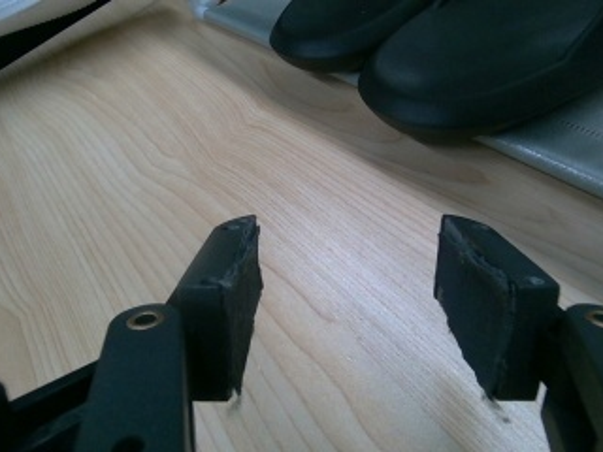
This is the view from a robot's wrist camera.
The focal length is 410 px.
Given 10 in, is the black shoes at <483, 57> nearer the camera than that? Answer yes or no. Yes
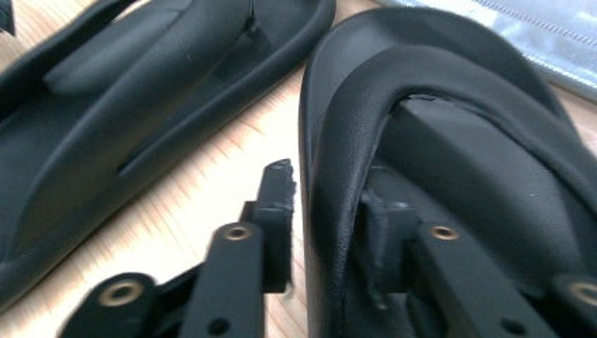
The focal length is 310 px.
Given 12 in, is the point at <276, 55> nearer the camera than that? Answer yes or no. Yes
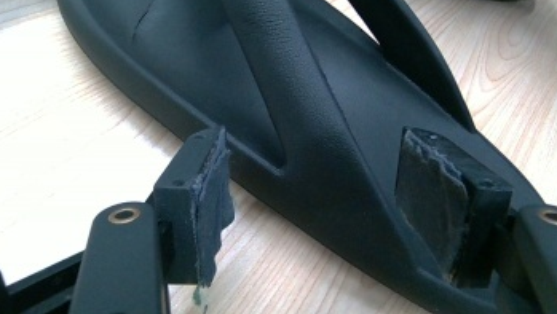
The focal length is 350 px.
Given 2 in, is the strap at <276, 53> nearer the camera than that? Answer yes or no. No
